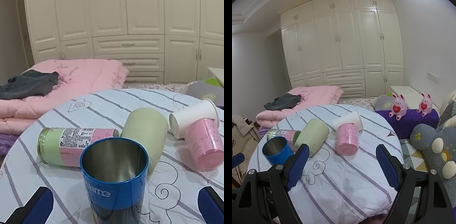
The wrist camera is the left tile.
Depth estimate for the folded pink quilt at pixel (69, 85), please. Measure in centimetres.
114.7
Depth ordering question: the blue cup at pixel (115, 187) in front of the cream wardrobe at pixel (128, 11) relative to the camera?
Yes
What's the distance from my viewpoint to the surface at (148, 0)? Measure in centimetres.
165.5
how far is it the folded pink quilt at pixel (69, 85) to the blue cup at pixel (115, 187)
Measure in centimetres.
106.7
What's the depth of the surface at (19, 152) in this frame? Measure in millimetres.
356
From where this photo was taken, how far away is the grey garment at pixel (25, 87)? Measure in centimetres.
104.1
